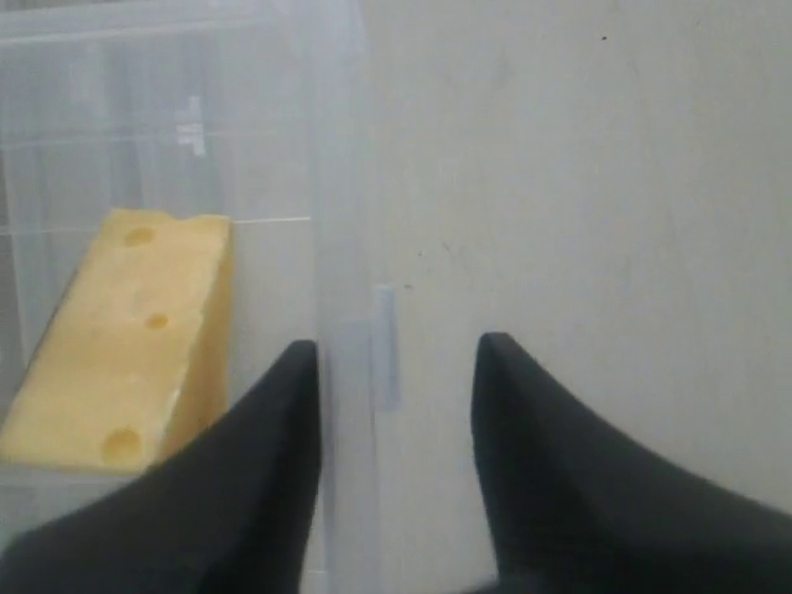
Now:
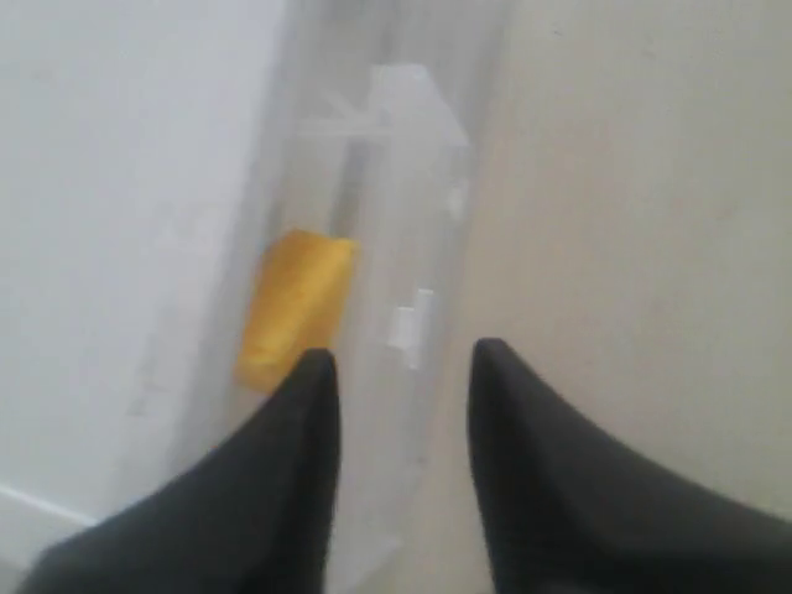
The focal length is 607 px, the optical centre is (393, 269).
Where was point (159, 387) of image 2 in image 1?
out of view
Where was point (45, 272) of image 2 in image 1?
out of view
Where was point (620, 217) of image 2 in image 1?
[397, 108]
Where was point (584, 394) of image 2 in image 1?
[407, 318]
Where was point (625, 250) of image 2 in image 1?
[411, 145]
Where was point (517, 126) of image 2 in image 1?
[256, 25]
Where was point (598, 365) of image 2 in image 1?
[414, 283]
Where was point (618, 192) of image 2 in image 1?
[388, 80]
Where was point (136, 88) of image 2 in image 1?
out of view
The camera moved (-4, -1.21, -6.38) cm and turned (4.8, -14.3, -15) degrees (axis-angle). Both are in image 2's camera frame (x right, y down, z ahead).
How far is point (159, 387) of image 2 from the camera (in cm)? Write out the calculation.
In image 1: out of view, so can't triangulate
Estimated depth ≈ 18.6 cm
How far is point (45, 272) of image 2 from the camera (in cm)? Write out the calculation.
In image 1: out of view, so can't triangulate
Estimated depth ≈ 22.1 cm
